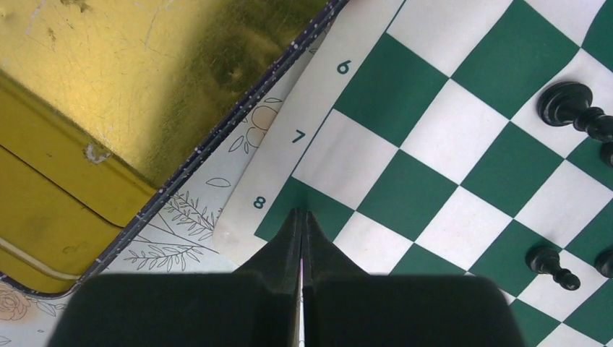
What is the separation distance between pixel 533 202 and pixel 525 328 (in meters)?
0.084

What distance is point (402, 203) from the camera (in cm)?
15.6

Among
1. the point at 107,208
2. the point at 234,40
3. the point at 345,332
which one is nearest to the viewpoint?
the point at 345,332

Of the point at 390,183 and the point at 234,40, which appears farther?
the point at 390,183

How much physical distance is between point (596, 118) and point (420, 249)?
0.092m

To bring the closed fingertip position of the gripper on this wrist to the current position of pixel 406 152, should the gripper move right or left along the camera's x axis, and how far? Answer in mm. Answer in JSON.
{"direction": "right", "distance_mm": 49}

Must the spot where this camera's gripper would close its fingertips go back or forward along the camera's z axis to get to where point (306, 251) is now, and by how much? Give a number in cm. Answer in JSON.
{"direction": "back", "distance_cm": 5.6}

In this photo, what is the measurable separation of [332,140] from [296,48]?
0.214ft

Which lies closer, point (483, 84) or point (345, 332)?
point (345, 332)

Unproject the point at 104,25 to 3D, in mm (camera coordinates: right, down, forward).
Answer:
(-81, -60, 122)

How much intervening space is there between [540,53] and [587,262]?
0.120 m

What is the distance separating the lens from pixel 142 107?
13.4cm

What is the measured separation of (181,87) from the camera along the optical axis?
0.132 meters

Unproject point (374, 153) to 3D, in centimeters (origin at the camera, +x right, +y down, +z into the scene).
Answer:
(3.1, -1.1, 14.7)

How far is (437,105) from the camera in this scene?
0.140 meters

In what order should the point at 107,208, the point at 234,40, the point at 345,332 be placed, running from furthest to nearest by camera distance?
the point at 107,208, the point at 234,40, the point at 345,332

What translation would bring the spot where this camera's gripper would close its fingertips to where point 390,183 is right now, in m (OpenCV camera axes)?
(0.043, -0.016, 0.002)

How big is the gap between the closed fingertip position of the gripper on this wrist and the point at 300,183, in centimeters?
1.6

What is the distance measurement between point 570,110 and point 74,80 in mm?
210

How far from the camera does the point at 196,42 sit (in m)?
0.126

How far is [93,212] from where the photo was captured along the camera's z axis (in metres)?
0.148

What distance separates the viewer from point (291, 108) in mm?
139

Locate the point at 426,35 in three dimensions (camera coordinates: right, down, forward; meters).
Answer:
(0.050, -0.059, 0.130)

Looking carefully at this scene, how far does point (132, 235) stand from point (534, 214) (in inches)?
7.31

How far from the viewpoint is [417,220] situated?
0.159 meters

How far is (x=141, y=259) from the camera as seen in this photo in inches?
6.43
